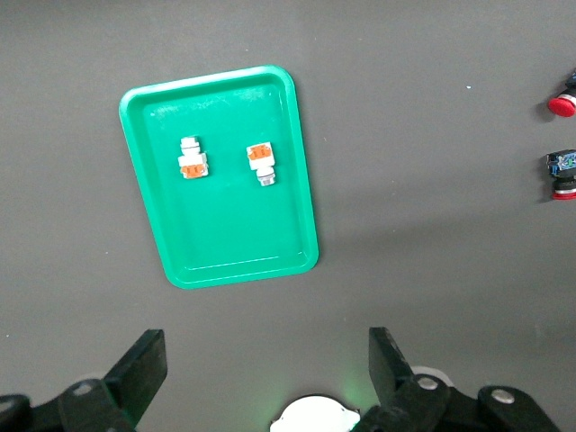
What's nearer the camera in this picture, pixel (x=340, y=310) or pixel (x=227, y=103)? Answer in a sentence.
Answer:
Out of pixel (x=340, y=310) and pixel (x=227, y=103), closest to the camera is pixel (x=227, y=103).
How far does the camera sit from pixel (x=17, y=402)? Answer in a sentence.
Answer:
The distance from the camera to pixel (x=17, y=402) is 9.8 cm.
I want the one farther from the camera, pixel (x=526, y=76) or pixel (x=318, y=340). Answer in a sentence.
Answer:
Checking pixel (x=526, y=76) against pixel (x=318, y=340), the farther from the camera turns out to be pixel (x=318, y=340).
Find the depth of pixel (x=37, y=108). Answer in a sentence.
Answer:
Along the camera's viewing axis, pixel (x=37, y=108) is 54.0 cm out.
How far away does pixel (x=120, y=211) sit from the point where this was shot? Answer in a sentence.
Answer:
The estimated depth of pixel (x=120, y=211) from the camera is 58.9 cm.
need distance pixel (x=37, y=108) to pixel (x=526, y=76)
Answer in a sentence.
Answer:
Measured in 3D, the distance from pixel (x=37, y=108) to pixel (x=526, y=76) is 75.5 cm.
